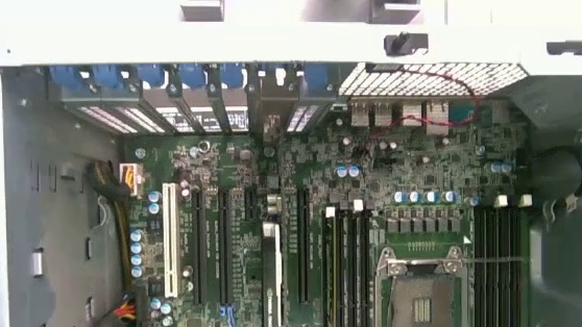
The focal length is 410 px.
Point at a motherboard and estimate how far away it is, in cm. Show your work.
Location: (364, 234)
Opposite edges: (132, 263), (527, 261)
Size in the image = sqrt((527 - 132)^2 + (263 - 261)^2) = 395 px
True size: about 31.6 cm
Distance from the camera = focal length * true size / size in the image = 410 * 31.6 / 395 = 32.8 cm
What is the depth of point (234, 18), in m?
0.33
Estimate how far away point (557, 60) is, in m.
0.20
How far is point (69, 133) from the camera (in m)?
0.23
